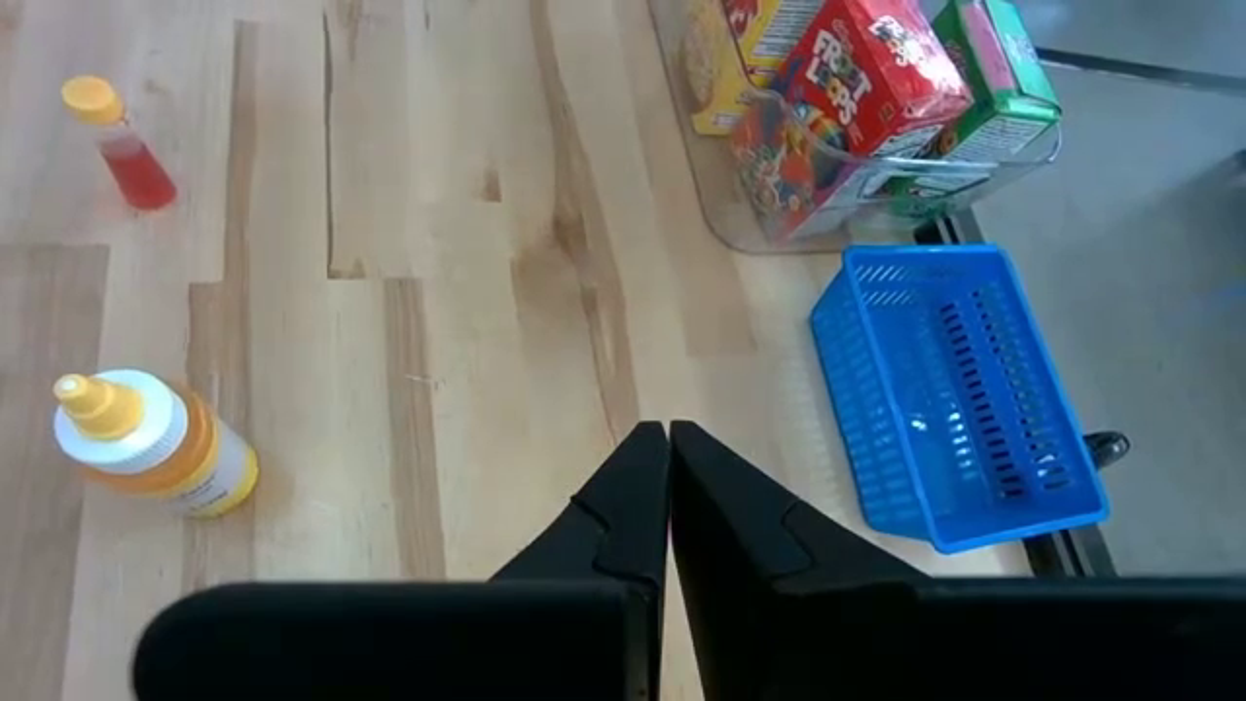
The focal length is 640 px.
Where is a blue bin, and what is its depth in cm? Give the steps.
Location: (976, 478)
Edge pixels: (839, 422), (1049, 363)
Size in pixels = sqrt((1049 - 839)^2 + (422 - 363)^2) = 218 px
Physical size: about 11.5 cm
Depth = focal length * physical size / size in pixels = 640 * 11.5 / 218 = 33.8 cm
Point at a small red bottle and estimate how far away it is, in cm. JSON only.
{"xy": [92, 100], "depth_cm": 23.3}
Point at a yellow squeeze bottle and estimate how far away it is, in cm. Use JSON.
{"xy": [152, 446], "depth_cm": 17.7}
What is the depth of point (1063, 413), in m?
0.326
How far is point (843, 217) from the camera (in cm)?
36.6
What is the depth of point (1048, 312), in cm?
144.4
